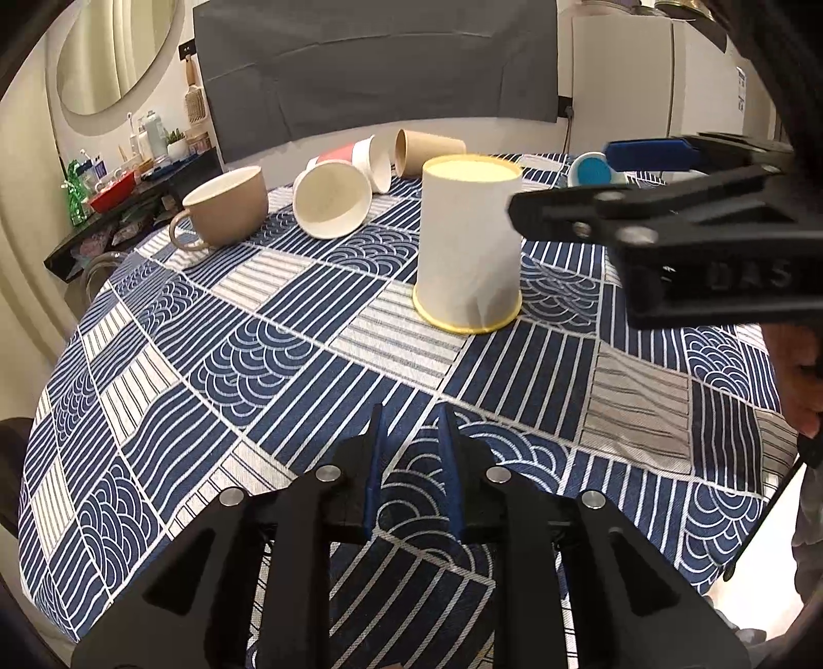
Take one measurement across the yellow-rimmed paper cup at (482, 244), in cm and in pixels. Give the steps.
Actual span ≈ 5.6 cm
Opposite edges: (419, 244), (520, 244)
Span in pixels = 520 - 419 = 101 px
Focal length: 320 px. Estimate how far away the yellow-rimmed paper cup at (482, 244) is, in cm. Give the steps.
Distance = focal length * actual span / span in pixels = 320 * 5.6 / 101 = 17.7 cm
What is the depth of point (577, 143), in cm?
89.9
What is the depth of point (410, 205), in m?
0.329
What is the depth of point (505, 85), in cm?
77.1
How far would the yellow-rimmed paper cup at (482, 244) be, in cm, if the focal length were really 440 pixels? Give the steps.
Distance = focal length * actual span / span in pixels = 440 * 5.6 / 101 = 24.4 cm
